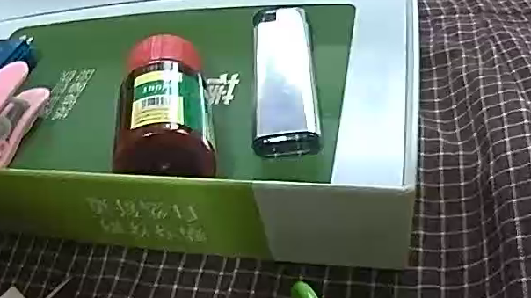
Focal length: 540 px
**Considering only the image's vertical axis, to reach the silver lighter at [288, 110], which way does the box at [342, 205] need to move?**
Up.

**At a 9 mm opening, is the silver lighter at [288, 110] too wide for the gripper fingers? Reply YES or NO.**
YES.

